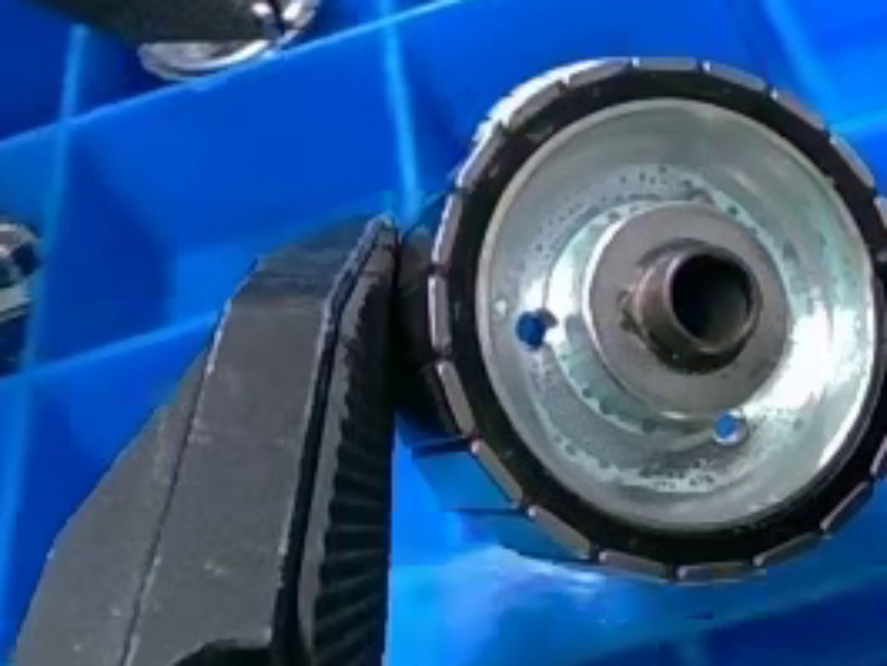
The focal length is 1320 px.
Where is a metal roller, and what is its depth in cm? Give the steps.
Pixel: (657, 339)
Edge pixels: (659, 61), (659, 573)
Span in pixels = 573 - 61 = 512 px
Physical span: about 3.7 cm
Depth = focal length * physical span / span in pixels = 1320 * 3.7 / 512 = 9.5 cm
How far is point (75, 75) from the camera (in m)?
0.219
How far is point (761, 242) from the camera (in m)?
0.100
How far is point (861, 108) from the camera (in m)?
0.206
